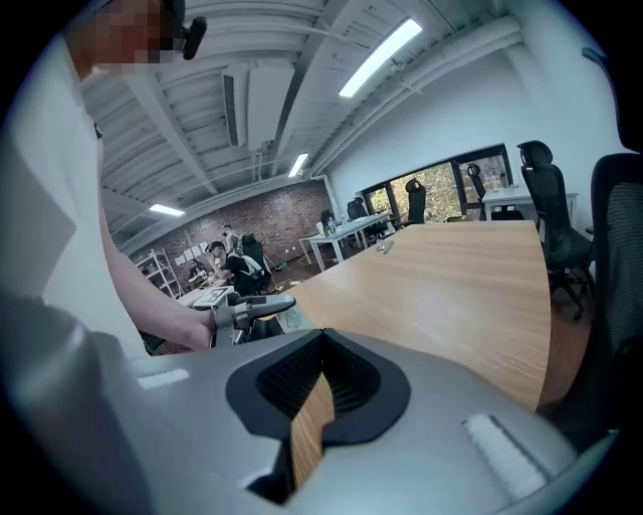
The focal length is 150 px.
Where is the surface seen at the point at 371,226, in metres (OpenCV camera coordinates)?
(0.917, -0.555, 2.859)

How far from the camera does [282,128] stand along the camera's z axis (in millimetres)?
2015

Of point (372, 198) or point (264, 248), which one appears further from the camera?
point (264, 248)

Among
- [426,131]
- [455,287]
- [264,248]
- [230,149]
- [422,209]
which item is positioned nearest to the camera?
[455,287]

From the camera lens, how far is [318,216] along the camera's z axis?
476.1 centimetres

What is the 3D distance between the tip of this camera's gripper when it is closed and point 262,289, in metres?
2.330

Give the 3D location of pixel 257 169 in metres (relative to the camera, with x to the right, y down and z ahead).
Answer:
(-1.590, -2.053, 3.182)

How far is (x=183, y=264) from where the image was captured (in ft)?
10.636

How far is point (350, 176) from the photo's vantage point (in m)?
3.715

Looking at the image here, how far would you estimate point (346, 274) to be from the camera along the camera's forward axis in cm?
63.4

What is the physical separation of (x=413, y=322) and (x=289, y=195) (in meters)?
4.649

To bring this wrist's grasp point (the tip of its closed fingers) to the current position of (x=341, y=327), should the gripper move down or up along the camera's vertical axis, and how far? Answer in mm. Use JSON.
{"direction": "down", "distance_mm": 122}

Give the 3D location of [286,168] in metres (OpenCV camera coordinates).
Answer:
(-1.072, -2.492, 3.949)

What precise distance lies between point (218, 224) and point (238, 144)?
8.247 feet

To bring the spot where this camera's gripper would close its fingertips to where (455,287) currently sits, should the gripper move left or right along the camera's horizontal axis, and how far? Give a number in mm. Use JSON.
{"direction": "right", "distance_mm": 336}

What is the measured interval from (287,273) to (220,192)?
2831mm

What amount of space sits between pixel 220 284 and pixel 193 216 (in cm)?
310.3

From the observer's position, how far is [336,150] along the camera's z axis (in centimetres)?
297.4

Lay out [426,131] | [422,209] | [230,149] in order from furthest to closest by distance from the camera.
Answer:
[230,149] > [426,131] > [422,209]

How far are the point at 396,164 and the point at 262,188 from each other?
3347 millimetres

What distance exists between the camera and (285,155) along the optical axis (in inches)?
131.62

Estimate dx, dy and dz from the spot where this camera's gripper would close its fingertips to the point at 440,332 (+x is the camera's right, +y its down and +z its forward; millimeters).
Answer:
(224, 91, 118)

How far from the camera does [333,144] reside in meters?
2.852

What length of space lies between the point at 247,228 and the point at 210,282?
282.8 centimetres

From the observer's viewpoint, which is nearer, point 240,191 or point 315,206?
point 240,191

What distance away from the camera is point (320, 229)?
2145 millimetres
